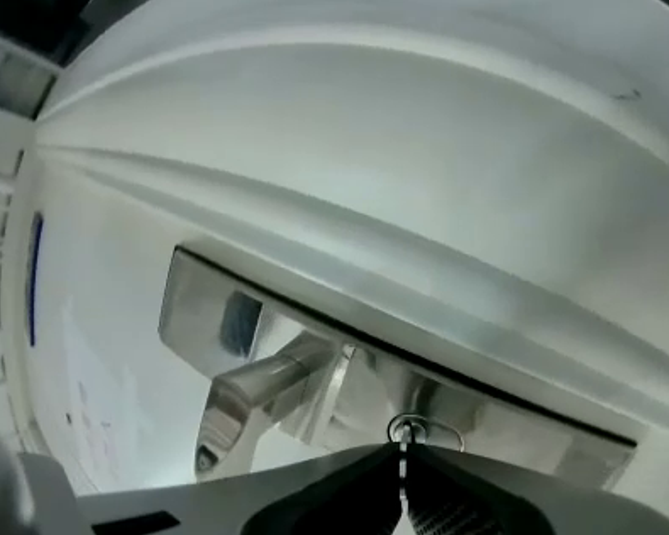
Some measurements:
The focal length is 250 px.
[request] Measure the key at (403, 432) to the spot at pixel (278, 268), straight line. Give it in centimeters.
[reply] Roughly 11.5 cm.
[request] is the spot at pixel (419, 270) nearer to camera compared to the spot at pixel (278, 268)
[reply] Yep.
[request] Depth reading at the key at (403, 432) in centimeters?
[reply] Roughly 11.0 cm.
